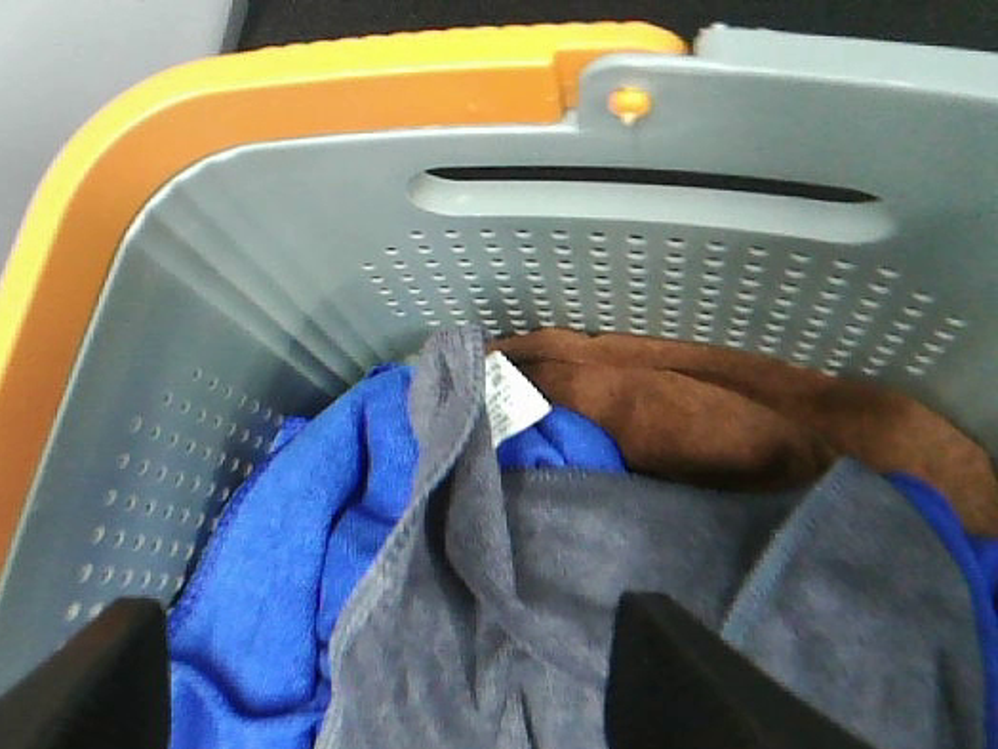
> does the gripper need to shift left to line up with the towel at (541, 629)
No
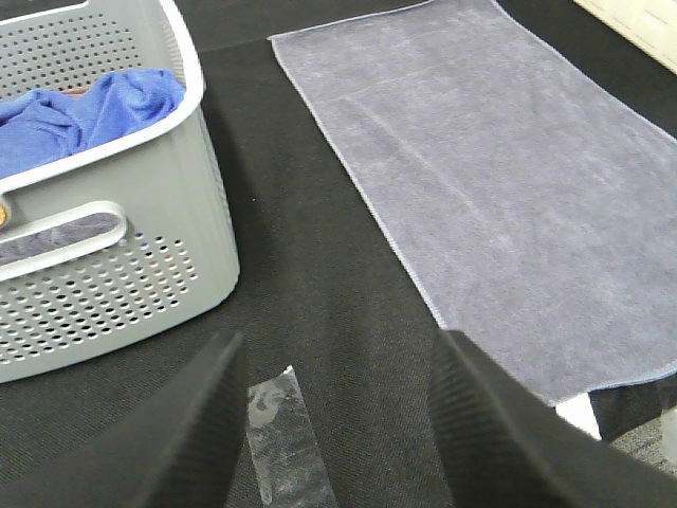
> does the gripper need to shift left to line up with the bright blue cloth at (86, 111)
Yes
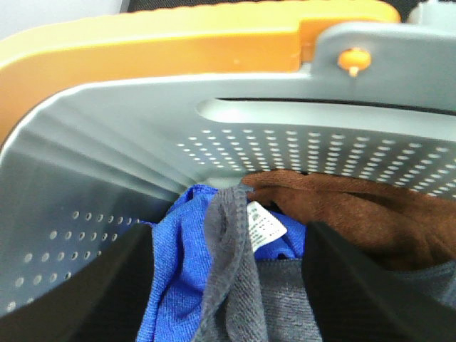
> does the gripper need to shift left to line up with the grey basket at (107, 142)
Yes
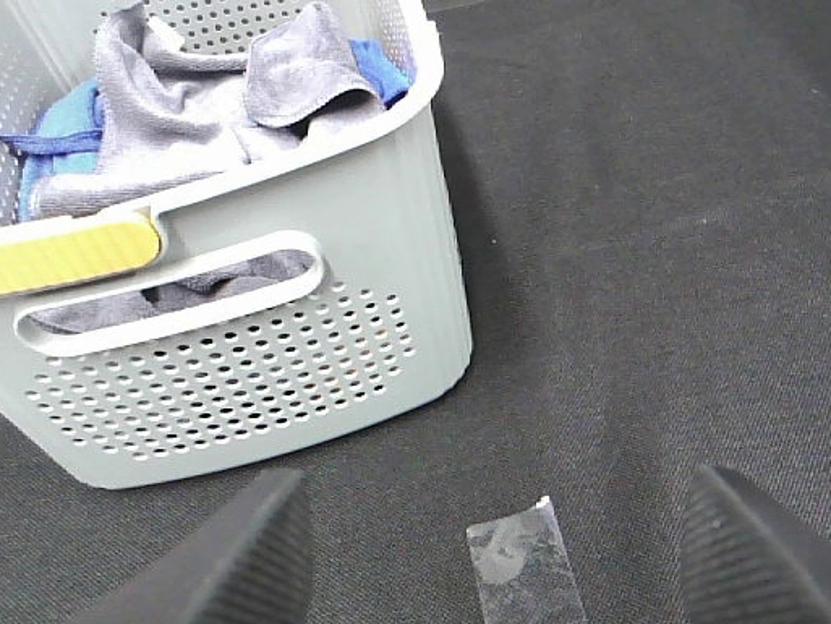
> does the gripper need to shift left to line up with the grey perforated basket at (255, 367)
Yes
